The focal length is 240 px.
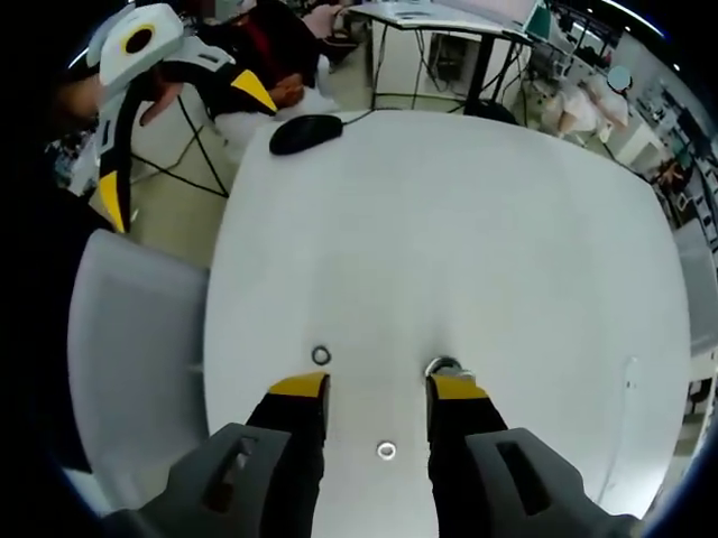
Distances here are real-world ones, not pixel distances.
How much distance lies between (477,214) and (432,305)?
0.123 meters

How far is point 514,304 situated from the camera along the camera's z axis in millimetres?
215

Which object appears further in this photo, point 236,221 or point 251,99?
point 236,221

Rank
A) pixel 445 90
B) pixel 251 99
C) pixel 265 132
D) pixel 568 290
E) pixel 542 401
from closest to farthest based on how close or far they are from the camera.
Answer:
pixel 251 99 < pixel 542 401 < pixel 568 290 < pixel 265 132 < pixel 445 90

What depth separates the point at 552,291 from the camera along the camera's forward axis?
0.216 meters

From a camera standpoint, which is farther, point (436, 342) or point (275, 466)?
point (436, 342)

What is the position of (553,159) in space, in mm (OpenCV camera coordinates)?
(329, -202, 288)

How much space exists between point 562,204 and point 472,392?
0.343 m

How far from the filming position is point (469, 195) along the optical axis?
0.260m

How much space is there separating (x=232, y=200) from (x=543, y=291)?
404 millimetres

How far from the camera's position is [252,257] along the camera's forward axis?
0.244 metres

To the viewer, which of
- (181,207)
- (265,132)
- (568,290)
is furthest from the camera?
(181,207)

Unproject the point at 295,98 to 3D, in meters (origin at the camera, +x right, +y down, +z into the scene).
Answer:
(-0.247, -0.605, 0.628)

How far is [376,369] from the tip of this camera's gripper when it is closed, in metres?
0.081

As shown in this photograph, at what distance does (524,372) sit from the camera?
0.626ft

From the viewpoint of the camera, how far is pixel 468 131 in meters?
0.301

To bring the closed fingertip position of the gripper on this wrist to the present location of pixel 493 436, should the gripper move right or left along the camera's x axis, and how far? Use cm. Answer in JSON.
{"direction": "right", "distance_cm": 3.2}

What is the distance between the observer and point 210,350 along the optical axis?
0.211m

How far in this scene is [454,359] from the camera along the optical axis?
0.660 feet

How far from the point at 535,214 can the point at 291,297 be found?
0.315 metres

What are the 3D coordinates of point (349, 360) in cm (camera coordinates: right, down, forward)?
(-1.6, 7.9, 20.6)

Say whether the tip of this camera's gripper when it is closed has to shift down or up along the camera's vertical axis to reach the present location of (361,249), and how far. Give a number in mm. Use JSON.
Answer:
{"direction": "up", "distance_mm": 87}

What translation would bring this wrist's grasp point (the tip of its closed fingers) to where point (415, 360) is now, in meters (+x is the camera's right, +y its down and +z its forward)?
(0.040, 0.017, 0.078)

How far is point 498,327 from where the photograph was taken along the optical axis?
0.209 metres

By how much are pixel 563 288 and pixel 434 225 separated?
18.3 cm

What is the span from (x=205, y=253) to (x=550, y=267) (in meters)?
1.333
